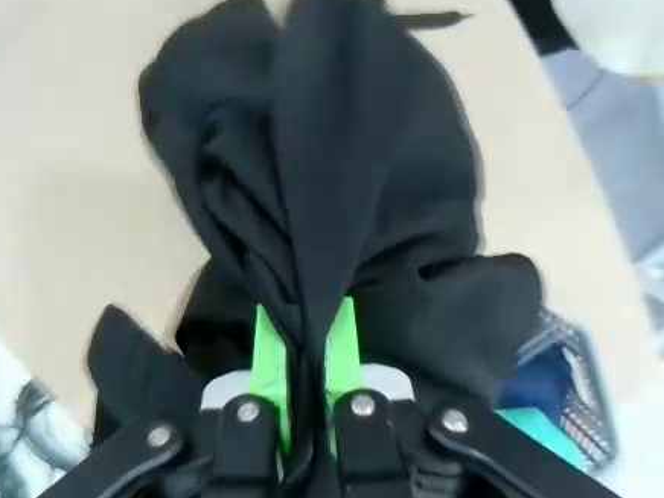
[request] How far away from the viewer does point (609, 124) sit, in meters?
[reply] 1.494 m.
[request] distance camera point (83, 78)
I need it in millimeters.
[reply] 429 mm.
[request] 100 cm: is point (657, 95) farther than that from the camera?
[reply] Yes.
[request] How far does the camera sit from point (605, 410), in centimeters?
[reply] 53.7 cm.
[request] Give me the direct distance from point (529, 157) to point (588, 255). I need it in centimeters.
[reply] 14.1 cm.
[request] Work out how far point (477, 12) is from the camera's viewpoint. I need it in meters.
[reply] 0.467 m.
